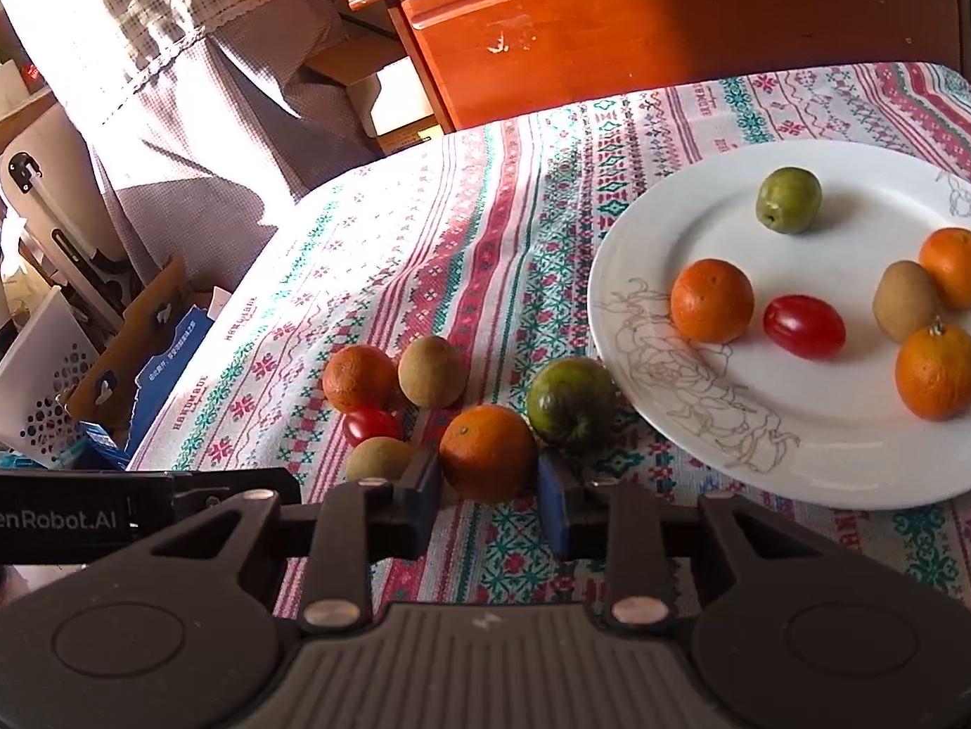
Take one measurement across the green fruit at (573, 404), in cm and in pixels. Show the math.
Real size ≈ 2.9 cm
Opposite edges: (525, 401), (616, 408)
Size in the image = √((616 - 525)² + (408 - 401)²) = 91 px
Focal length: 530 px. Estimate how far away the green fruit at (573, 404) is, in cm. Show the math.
Depth = focal length · real size / size in the image = 530 · 2.9 / 91 = 16.9 cm
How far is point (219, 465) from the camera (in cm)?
23.2
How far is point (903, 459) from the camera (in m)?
0.11
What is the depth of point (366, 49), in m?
0.65
